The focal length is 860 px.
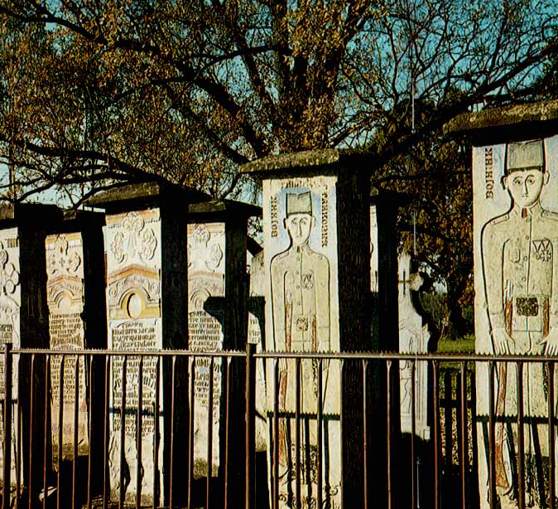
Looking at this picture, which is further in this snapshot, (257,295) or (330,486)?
(257,295)

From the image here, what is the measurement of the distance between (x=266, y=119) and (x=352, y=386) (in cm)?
857

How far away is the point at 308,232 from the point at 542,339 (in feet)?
6.02

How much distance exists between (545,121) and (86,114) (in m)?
9.77

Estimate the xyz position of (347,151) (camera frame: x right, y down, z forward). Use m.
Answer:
(0.48, -0.72, 6.04)

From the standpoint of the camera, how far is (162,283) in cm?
722

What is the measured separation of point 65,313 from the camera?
932 centimetres

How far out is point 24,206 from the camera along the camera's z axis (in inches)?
319

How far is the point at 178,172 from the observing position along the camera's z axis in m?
14.7

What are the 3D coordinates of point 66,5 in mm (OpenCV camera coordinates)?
(-3300, -3866, 13541)

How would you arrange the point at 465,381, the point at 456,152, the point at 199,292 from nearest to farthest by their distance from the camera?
the point at 465,381 → the point at 199,292 → the point at 456,152

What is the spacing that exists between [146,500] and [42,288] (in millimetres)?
2309

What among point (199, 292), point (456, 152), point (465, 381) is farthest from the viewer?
point (456, 152)

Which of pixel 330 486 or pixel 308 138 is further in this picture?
pixel 308 138

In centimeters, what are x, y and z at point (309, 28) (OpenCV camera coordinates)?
(41, -302, 1160)

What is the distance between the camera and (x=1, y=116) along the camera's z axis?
13.8 meters

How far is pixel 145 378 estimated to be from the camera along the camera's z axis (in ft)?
24.2

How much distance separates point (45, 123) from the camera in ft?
43.9

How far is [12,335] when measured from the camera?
26.4 feet

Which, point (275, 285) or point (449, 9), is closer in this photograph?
point (275, 285)

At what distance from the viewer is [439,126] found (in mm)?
13639

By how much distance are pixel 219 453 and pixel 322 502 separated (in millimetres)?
2364

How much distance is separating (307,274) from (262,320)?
11.0ft
